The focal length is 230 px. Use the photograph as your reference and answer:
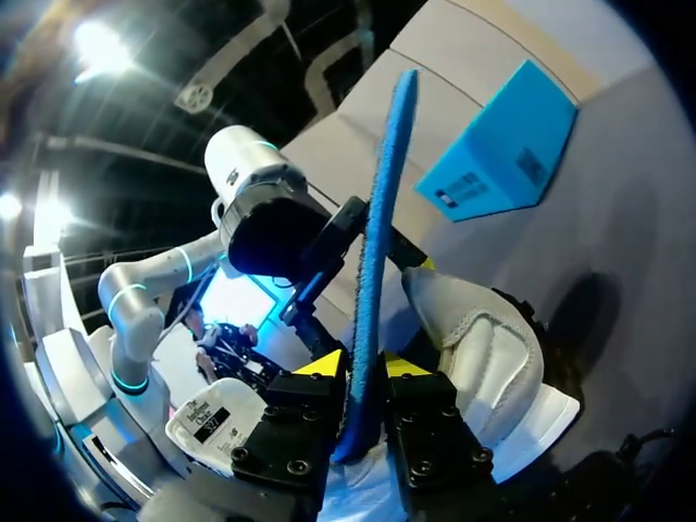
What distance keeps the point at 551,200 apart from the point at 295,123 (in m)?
5.39

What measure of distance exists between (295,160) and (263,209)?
166.5cm

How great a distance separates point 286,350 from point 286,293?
1.738 feet

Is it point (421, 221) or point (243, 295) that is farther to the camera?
point (243, 295)

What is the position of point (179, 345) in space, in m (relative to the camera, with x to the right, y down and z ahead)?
(-2.678, 1.137, 2.407)

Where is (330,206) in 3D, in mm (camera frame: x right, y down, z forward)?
(-231, -428, 1544)

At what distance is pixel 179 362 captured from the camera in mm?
2208

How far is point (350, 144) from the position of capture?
1.64m

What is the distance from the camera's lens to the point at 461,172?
34.0 centimetres

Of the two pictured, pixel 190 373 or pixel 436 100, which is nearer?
pixel 436 100

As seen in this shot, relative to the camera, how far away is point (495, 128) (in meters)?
0.23

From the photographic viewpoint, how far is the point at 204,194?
3.73 meters

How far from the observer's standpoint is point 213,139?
24.3cm

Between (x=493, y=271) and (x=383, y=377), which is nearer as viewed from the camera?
(x=383, y=377)

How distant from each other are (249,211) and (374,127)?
191.7cm

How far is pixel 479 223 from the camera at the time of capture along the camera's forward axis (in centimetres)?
41.1

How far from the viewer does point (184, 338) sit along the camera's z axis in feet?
8.35

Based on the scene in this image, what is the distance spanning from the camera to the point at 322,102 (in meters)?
4.17

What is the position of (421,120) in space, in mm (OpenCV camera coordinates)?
(472, -1197, 1540)

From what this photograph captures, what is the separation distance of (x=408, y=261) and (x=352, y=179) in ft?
5.14

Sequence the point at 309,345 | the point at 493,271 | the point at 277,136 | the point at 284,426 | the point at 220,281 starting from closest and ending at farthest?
the point at 284,426 → the point at 309,345 → the point at 493,271 → the point at 220,281 → the point at 277,136

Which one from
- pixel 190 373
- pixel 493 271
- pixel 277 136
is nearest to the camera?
pixel 493 271

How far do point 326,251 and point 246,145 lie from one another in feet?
0.60
